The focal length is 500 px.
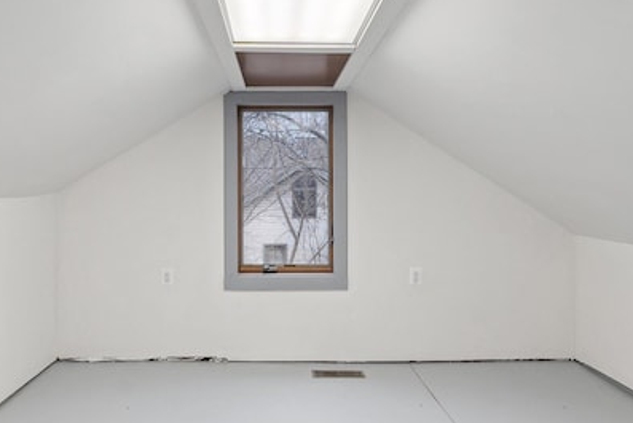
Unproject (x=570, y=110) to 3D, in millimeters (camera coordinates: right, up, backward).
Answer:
(866, 347, -1795)

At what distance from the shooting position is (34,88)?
1620 millimetres

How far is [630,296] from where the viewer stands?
9.50 ft

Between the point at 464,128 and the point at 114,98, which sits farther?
the point at 464,128

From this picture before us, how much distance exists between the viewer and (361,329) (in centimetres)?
332

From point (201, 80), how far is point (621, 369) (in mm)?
2863

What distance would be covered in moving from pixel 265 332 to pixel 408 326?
936 millimetres

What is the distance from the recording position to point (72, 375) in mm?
2948

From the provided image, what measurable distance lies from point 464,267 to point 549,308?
1.99 feet

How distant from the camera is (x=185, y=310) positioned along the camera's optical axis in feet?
10.6

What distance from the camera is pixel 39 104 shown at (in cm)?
176

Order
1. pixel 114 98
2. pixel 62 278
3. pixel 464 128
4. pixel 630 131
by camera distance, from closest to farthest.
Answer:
1. pixel 630 131
2. pixel 114 98
3. pixel 464 128
4. pixel 62 278

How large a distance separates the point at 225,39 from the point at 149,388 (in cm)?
193

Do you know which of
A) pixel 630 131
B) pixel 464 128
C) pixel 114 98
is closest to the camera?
pixel 630 131

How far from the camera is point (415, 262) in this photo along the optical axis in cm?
334

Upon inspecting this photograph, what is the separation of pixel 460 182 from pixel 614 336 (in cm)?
123

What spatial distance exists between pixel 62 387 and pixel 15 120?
5.60 ft

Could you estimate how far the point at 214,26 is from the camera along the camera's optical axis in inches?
77.0

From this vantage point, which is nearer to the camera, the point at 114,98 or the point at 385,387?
the point at 114,98

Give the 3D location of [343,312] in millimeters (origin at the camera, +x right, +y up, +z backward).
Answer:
(168, -653, -3318)

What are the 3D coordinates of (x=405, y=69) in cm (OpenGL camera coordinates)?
(42, 68, -243)

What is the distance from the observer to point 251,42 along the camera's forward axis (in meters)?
2.26

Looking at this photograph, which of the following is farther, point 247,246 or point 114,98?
point 247,246
